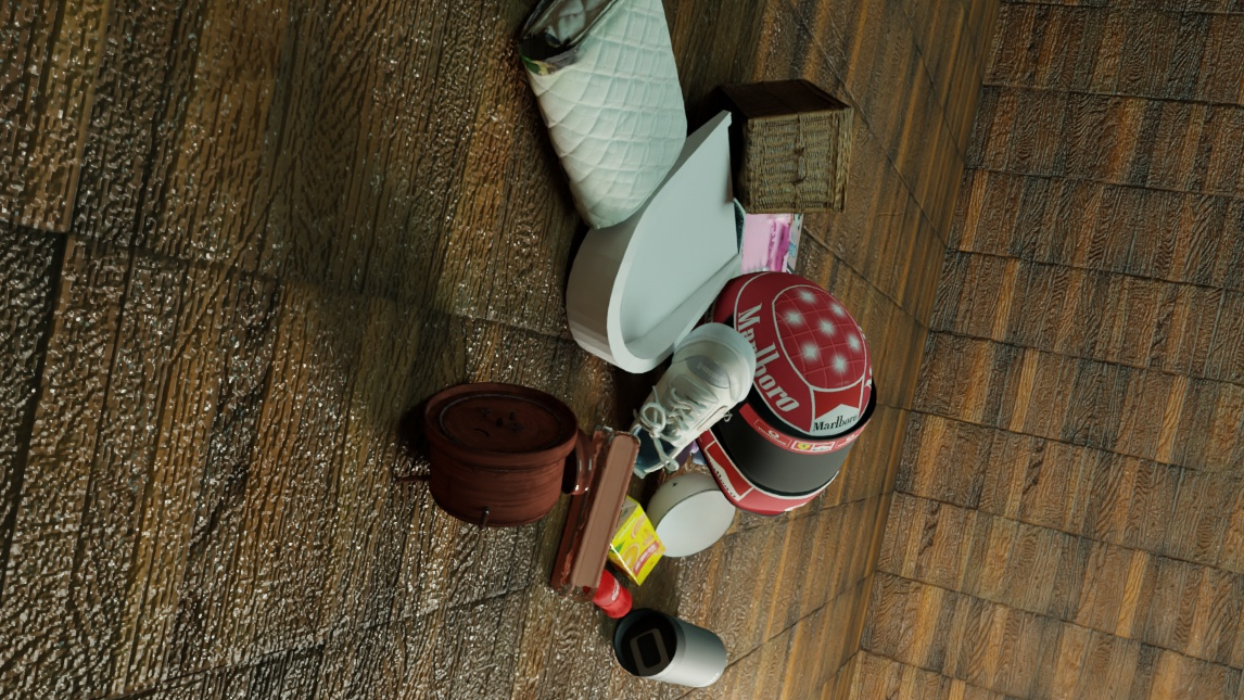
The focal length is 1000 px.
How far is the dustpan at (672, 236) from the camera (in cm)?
100.4
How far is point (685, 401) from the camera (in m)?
1.008
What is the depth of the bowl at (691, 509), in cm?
123.6
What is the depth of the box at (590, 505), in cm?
104.8
